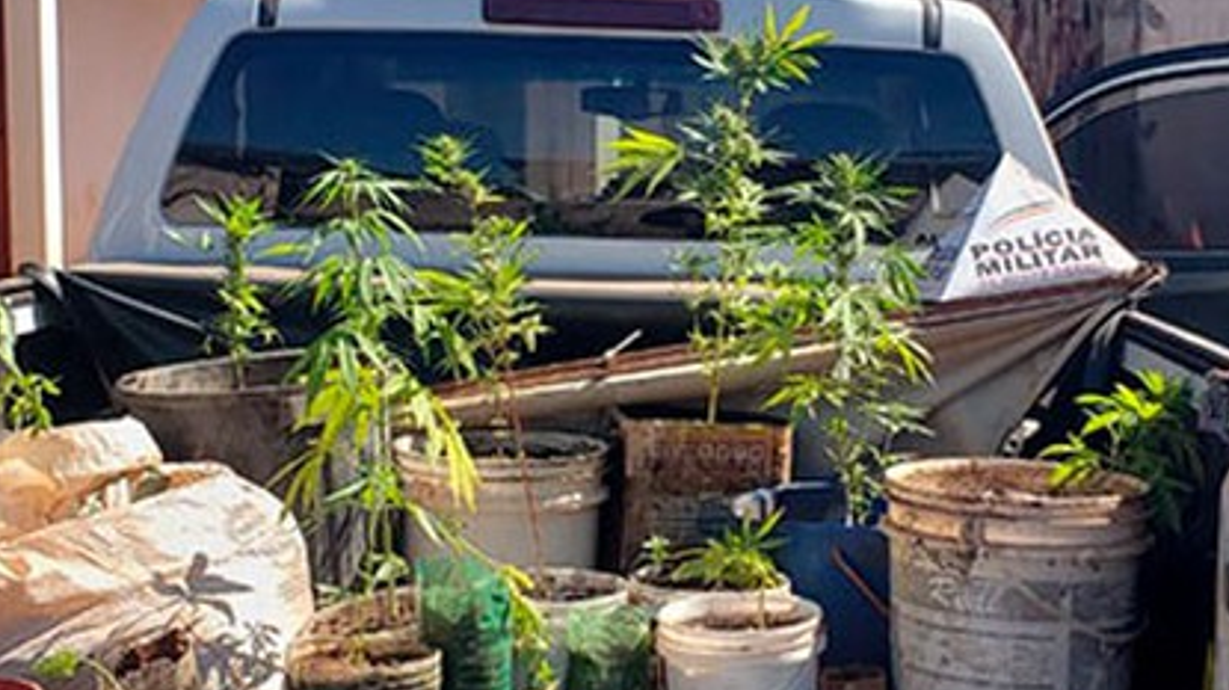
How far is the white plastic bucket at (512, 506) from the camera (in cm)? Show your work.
Opposite edges: (408, 491), (608, 491)
True size: about 35.8 cm
Size in pixels = 608 - 408 = 200 px
Focal length: about 2020 px
Distance from the camera = focal length * true size / size in pixels = 2020 * 35.8 / 200 = 361.6 cm
